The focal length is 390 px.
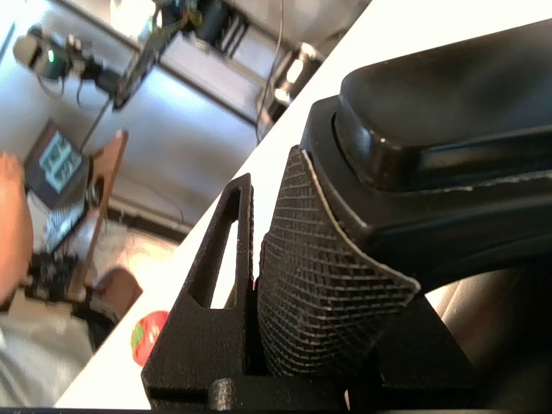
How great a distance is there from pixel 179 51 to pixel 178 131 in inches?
12.97

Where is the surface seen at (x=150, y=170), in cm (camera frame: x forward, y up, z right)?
(168.6, 16.0, -55.3)

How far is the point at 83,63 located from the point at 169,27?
0.866 feet

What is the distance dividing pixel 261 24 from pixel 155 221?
0.789 m

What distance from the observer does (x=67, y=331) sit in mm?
1005

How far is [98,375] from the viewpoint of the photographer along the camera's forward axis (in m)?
0.615

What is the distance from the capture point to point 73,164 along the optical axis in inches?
49.40

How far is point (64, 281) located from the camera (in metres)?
1.095

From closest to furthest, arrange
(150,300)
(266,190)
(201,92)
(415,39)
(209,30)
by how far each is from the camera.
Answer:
(415,39)
(266,190)
(150,300)
(209,30)
(201,92)

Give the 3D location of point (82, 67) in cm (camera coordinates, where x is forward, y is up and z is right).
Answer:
(107.3, 39.4, -54.9)

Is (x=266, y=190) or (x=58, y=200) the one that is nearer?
(x=266, y=190)

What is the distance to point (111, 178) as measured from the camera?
1.100 meters

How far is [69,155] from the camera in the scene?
1.256 metres

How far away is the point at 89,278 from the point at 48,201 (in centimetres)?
31.8

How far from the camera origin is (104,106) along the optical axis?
4.809 feet

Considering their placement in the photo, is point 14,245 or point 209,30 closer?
point 14,245

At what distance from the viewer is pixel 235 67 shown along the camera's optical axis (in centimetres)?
125.9
